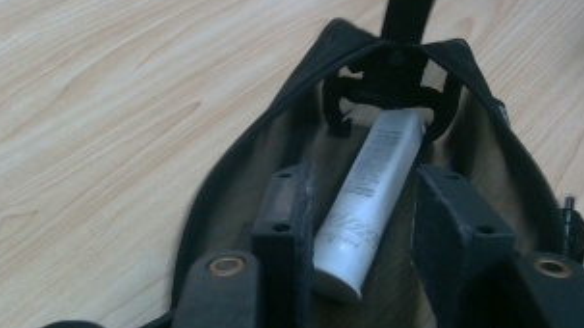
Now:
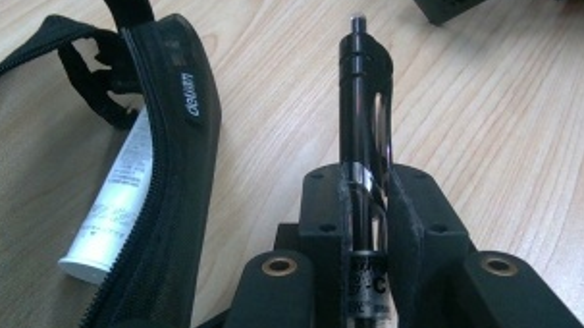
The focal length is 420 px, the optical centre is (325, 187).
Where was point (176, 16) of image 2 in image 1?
[461, 40]
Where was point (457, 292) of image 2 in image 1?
on the gripper
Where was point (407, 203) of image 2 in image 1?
on the gripper
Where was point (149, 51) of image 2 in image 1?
[466, 75]
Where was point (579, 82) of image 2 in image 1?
out of view
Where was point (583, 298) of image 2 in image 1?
out of view
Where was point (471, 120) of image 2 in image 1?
out of view
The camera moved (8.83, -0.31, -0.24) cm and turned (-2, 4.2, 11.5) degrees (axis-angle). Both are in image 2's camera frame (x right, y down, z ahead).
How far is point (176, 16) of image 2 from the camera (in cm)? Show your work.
Same point in image 1: (461, 40)
Lens distortion: small
Without the rotation = (461, 40) rotated by (2, -4.2, -11.5) degrees = (396, 5)
Shift in x = 396 − 176 = 220 px
Pixels from centre = 396 − 325 = 71 px
Depth = (focal length × move right − pixels from centre × move ahead) ÷ shift = (420 × 8.83 − 71 × (-0.24)) ÷ 220 = (3708.6 − (-17.04)) ÷ 220 = 3725.64 ÷ 220 = 16.9 cm
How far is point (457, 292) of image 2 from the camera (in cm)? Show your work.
Same point in image 1: it moves with the camera, so can't triangulate
Estimated depth ≈ 7.4 cm
